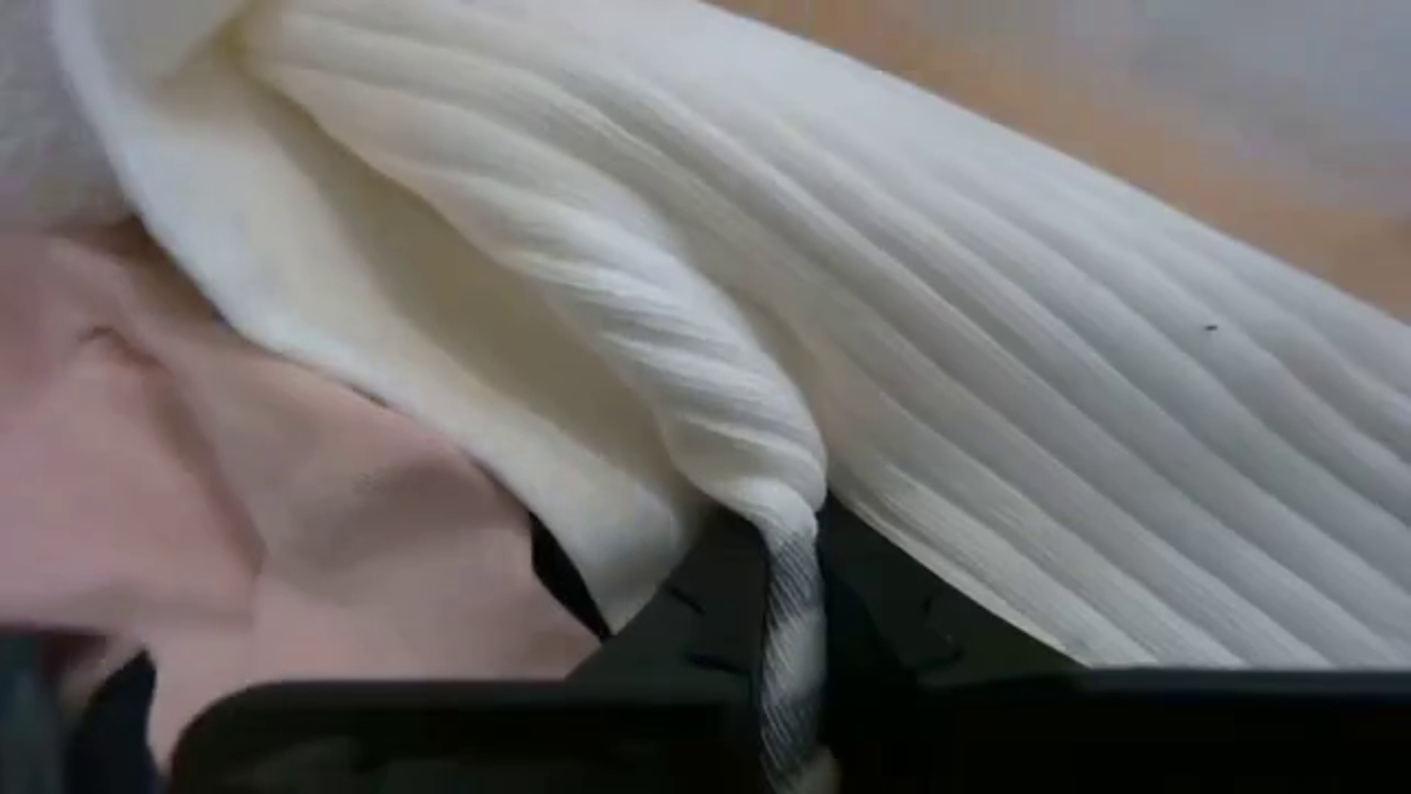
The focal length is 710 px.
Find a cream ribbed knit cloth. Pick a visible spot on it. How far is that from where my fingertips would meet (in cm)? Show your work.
Where the fingertips would meet: pixel (785, 519), depth ≈ 10.9 cm
Cream ribbed knit cloth: pixel (1105, 400), depth ≈ 8.9 cm
Forward = object depth − fingertip depth = 8.9 − 10.9 = -2.0 cm
Right of the fingertips ≈ 3.8 cm
Down from the fingertips ≈ -1.8 cm
Distance = √(forward² + right² + down²) = √((-2.0)² + 3.8² + (-1.8)²) = 4.7 cm
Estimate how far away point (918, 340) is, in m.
0.092
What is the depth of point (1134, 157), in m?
0.087
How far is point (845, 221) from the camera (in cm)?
9.2
